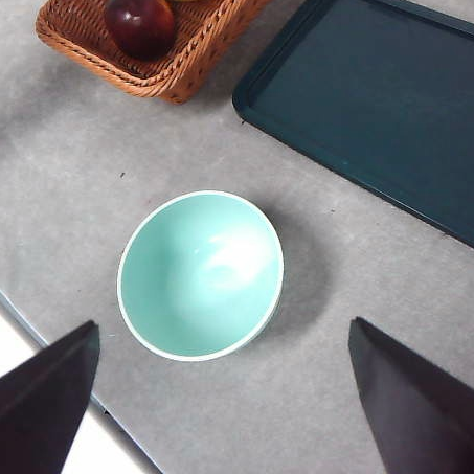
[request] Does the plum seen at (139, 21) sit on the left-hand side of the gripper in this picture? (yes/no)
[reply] yes
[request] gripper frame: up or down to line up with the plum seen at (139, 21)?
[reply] up
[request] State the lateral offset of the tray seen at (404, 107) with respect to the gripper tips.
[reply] right by 14.4 centimeters
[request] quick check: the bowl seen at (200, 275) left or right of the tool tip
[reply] left
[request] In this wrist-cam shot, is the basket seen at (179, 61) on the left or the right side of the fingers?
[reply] left
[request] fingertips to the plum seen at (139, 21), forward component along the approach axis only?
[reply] about 36.1 centimeters
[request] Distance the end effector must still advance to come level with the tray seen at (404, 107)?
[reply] about 28.1 centimeters
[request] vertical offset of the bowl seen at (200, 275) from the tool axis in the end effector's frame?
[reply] down by 10.5 centimeters
